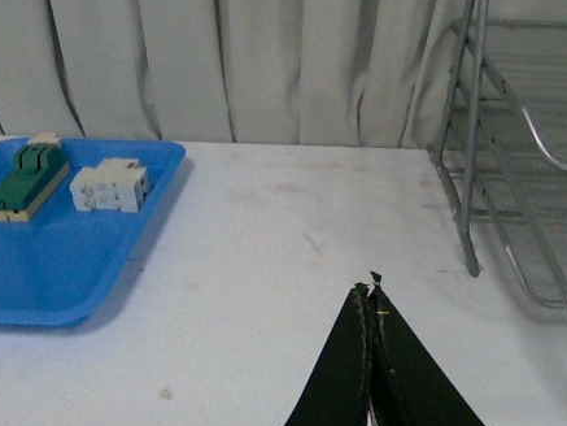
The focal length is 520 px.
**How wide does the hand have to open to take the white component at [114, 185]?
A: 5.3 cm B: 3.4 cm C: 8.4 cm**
C

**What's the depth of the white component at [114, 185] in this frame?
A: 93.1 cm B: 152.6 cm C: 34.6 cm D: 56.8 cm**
D

